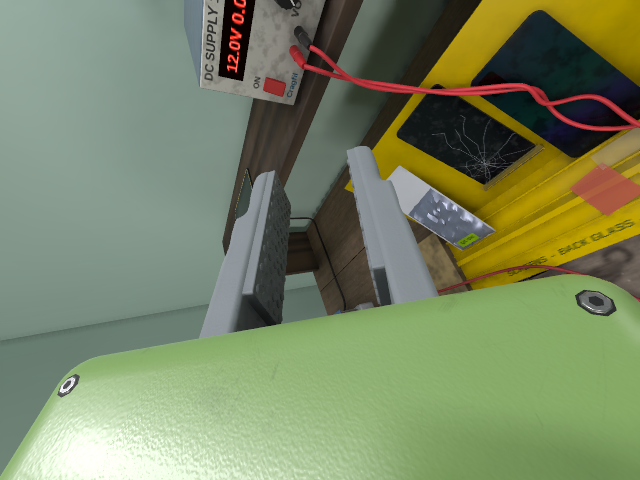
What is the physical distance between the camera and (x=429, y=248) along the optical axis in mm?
476

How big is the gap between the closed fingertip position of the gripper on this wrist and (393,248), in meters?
0.082

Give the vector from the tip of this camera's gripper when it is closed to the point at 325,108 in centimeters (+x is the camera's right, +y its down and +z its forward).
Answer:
(1.3, -23.1, 41.4)

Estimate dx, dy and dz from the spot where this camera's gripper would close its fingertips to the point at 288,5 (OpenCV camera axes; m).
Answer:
(-0.024, -0.156, 0.083)

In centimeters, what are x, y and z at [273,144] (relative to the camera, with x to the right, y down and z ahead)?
(-6.7, -13.8, 39.3)

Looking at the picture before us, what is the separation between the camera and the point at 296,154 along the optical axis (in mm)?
363

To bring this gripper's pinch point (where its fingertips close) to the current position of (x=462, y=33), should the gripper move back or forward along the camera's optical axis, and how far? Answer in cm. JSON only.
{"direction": "forward", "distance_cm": 10.7}

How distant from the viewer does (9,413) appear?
2.825 feet

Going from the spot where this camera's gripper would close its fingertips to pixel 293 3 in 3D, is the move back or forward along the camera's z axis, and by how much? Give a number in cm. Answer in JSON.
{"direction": "forward", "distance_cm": 8.3}

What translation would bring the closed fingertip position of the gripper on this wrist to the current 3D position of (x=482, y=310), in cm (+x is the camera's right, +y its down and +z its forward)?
(2.8, 4.9, -9.8)

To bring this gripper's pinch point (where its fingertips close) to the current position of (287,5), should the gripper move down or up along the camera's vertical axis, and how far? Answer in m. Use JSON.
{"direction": "up", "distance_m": 0.156}

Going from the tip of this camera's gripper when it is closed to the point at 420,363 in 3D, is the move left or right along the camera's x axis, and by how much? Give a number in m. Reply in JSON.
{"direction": "right", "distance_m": 0.017}

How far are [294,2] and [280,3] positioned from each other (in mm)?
12

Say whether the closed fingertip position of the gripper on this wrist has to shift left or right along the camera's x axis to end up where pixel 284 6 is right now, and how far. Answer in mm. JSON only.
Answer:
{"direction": "left", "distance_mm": 27}

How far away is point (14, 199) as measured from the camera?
50.7 centimetres

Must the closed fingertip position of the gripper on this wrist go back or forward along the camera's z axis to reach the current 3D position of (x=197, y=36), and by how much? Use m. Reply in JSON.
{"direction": "forward", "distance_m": 0.110}

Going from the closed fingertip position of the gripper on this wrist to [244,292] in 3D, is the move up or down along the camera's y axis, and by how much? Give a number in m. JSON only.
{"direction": "down", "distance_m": 0.053}

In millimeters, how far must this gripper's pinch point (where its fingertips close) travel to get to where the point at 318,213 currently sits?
694
